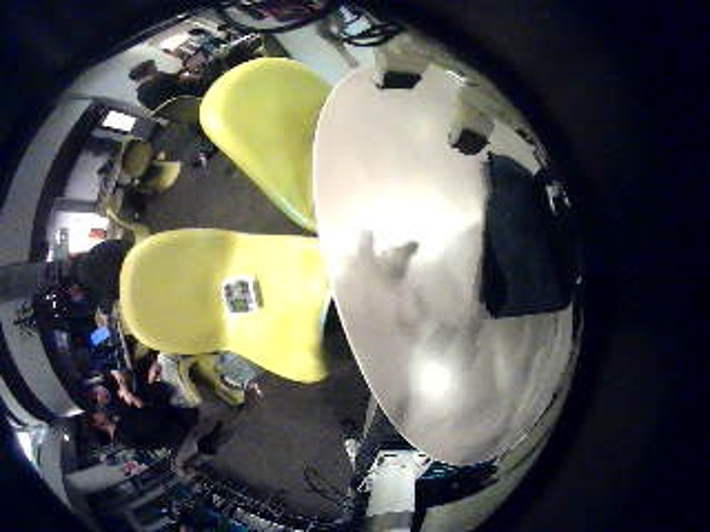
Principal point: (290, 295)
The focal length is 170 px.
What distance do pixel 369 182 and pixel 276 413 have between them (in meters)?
1.52

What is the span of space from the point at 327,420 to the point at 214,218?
1.91 m

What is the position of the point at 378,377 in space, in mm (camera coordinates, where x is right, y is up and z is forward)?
(102, -95, 164)

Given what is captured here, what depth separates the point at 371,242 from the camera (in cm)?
15.9

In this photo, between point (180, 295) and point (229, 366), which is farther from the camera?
point (229, 366)

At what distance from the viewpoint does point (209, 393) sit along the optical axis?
1.21 m

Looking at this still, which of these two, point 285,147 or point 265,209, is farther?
point 265,209

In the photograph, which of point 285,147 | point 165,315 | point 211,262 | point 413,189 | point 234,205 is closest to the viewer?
point 413,189

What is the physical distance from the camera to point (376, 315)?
0.16 metres

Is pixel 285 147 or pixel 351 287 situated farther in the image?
pixel 285 147

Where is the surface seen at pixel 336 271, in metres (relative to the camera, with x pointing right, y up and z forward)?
(0.052, 0.026, 0.178)

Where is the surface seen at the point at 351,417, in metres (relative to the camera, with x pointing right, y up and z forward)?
(0.434, -0.851, 0.940)

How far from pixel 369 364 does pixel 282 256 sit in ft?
1.51

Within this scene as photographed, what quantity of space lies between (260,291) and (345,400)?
92.6cm

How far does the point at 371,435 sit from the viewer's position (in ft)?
1.79

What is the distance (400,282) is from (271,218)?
113.0 cm

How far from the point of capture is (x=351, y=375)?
93.6 centimetres

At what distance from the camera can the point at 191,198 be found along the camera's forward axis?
4.839 ft

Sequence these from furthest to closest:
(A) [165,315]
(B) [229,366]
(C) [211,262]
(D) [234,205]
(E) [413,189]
(D) [234,205]
(B) [229,366]
(C) [211,262]
(A) [165,315]
(E) [413,189]

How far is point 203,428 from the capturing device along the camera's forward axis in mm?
772

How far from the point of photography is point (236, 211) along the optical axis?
1238mm

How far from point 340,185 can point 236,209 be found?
1315 mm

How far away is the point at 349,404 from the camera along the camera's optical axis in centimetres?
94.6
